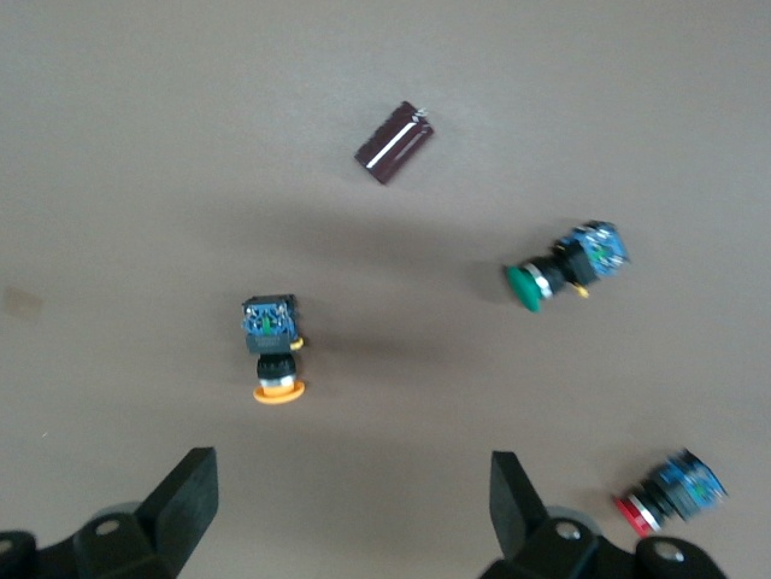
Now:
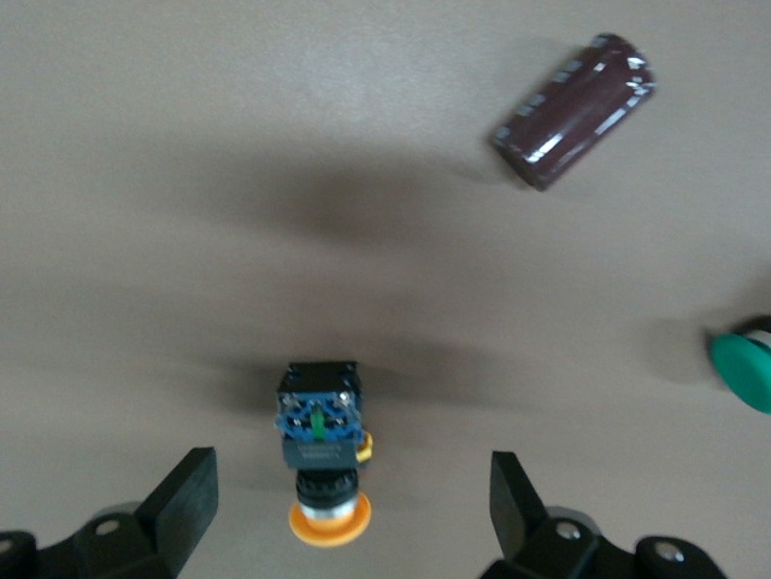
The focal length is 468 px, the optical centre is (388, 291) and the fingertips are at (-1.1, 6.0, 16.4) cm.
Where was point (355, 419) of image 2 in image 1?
[288, 321]
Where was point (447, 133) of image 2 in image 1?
[334, 156]
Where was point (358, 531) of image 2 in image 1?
[295, 395]
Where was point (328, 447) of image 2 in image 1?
[272, 338]
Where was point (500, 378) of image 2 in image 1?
[381, 303]
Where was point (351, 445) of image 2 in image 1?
[285, 337]
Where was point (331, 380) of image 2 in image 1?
[274, 299]
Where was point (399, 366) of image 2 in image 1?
[319, 296]
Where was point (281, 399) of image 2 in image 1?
[245, 310]
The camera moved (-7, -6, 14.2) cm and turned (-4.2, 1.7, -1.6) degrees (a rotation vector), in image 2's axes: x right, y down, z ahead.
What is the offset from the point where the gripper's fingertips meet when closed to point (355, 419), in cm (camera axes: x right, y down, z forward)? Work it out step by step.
Match in image 1: (288, 321)
Lens distortion: small
Without the rotation = (288, 321) rotated by (4.2, -1.7, 1.6) degrees = (273, 284)
Parallax in y = 284 − 419 = -135 px
Pixels from centre = 284 − 291 = -7 px
Depth = (focal length × move down − pixels from centre × move ahead) ÷ parallax = (468 × (-6) − (-7) × 14.2) ÷ (-135) = (-2808 − (-99.4)) ÷ (-135) = -2708.6 ÷ (-135) = 20.1 cm
Right of the camera = (x − centre x) × depth ÷ focal length = (355 − 388) × 20.1 ÷ 468 = -1.4 cm
Down from the camera = (y − centre y) × depth ÷ focal length = (419 − 291) × 20.1 ÷ 468 = 5.5 cm
Offset = (right, down, depth) − fingertips = (-1.4, 5.5, 20.1) − (-1.1, 6.0, 16.4) = (-0.3, -0.5, 3.7) cm
Between the fingers? no
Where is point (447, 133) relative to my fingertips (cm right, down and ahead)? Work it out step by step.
Match in image 1: (334, 156)
Lens distortion: small
Without the rotation = (334, 156) rotated by (4.2, -1.7, 1.6) degrees = (323, 116)
Parallax in x = 323 − 447 = -124 px
Pixels from centre = 323 − 388 = -65 px
Depth = (focal length × move right − pixels from centre × move ahead) ÷ parallax = (468 × (-7) − (-65) × 14.2) ÷ (-124) = (-3276 − (-923)) ÷ (-124) = -2353 ÷ (-124) = 19.0 cm
Right of the camera = (x − centre x) × depth ÷ focal length = (447 − 388) × 19.0 ÷ 468 = 2.4 cm
Down from the camera = (y − centre y) × depth ÷ focal length = (133 − 291) × 19.0 ÷ 468 = -6.4 cm
Offset = (right, down, depth) − fingertips = (2.4, -6.4, 19.0) − (-1.1, 6.0, 16.4) = (3.5, -12.4, 2.6) cm
Between the fingers? no
